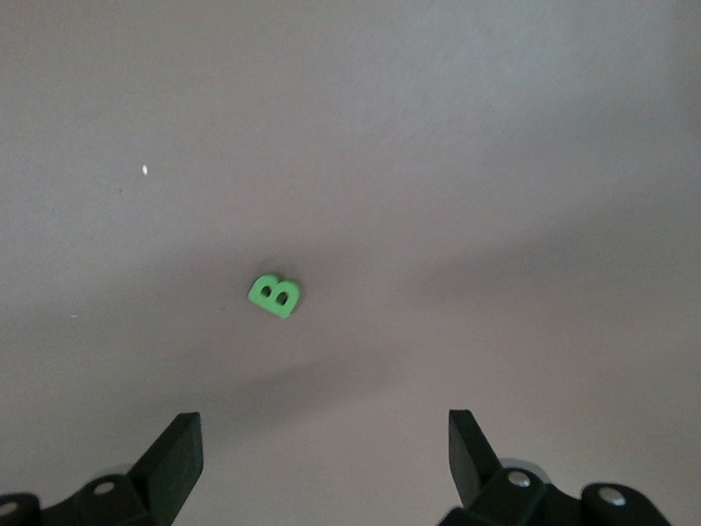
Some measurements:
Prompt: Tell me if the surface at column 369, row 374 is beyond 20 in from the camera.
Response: No.

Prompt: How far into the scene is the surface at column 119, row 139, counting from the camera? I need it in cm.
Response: 27.3

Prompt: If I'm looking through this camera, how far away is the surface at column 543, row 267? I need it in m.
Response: 0.301

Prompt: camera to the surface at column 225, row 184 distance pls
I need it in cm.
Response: 28.1

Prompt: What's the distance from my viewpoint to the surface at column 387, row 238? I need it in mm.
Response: 293

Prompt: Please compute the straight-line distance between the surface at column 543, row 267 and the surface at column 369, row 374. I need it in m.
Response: 0.147

